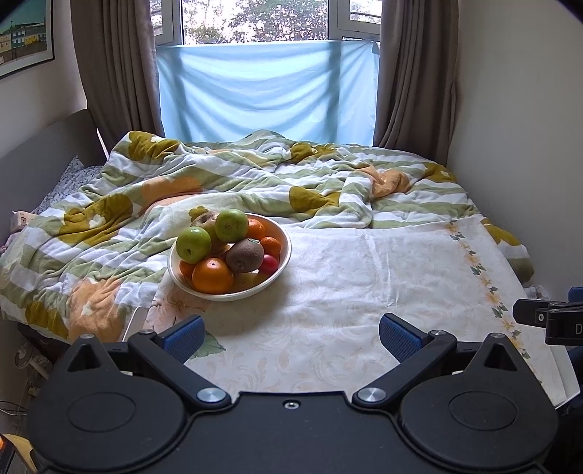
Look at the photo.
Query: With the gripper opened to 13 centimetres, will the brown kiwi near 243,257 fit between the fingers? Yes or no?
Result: yes
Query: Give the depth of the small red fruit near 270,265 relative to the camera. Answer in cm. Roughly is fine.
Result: 39
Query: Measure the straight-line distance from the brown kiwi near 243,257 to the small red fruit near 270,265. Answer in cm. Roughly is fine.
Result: 5
